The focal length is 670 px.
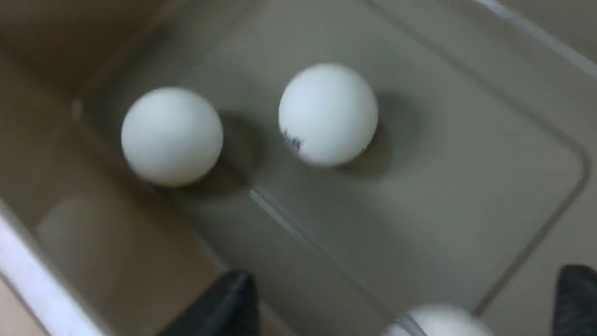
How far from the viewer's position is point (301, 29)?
12.37 inches

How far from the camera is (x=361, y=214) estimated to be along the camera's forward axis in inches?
10.92

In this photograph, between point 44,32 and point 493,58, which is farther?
point 44,32

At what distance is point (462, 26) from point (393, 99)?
4.6cm

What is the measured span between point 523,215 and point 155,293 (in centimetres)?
13.9

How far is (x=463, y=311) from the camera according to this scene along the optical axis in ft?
0.833

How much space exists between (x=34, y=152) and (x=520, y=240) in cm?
18.8

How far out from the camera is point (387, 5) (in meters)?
0.306

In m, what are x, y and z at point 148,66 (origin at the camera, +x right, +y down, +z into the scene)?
(-0.071, -0.048, 0.331)

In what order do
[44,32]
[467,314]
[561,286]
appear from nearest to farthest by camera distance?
[561,286], [467,314], [44,32]

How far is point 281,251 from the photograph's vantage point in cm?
28.2

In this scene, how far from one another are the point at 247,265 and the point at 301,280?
0.024 metres

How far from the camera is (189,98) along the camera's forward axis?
281 mm

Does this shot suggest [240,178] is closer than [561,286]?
No

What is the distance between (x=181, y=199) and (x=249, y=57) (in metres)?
0.072

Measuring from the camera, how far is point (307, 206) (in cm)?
28.5

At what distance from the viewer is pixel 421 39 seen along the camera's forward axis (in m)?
0.295

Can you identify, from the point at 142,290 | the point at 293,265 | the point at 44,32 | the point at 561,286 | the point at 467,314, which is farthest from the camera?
the point at 44,32

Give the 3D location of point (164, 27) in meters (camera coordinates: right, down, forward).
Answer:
(-0.065, -0.069, 0.336)

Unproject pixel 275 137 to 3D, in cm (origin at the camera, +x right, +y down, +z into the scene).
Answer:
(-1.0, -1.4, 30.0)

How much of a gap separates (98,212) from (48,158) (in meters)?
0.032

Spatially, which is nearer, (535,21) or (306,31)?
(535,21)

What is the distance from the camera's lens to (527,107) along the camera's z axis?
0.272 meters
